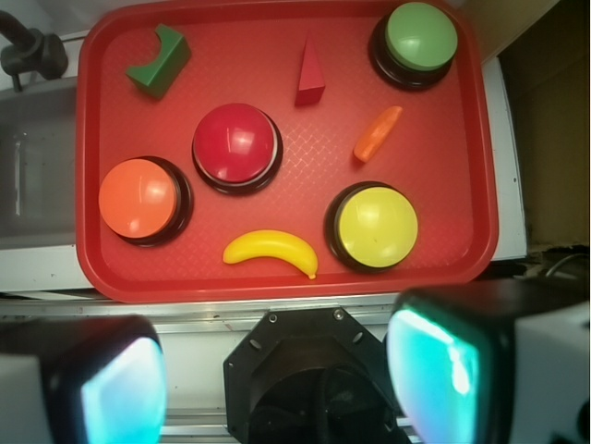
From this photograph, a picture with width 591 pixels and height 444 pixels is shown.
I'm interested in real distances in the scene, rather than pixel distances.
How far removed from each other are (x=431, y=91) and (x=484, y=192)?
11.8 centimetres

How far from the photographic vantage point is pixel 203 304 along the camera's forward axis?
288 millimetres

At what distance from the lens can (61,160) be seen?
29.7 cm

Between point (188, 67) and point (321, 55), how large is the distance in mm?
137

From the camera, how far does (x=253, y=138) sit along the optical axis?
0.27m

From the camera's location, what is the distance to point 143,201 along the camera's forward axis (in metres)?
0.26

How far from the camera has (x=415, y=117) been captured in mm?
307

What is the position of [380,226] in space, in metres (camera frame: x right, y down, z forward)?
(0.087, 0.000, 0.264)

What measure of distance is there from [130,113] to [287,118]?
159 mm

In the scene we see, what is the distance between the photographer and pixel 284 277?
0.29m

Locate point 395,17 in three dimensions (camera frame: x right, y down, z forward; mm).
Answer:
(111, -202, 280)

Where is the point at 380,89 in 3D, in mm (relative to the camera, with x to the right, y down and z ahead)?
(103, -141, 308)

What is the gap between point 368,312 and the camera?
290mm

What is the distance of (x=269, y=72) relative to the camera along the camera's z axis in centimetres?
30.6

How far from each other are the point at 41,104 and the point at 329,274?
0.35m

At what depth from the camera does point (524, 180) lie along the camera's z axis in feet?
1.01

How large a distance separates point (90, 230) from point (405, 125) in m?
0.33

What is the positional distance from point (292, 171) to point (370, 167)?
0.08m
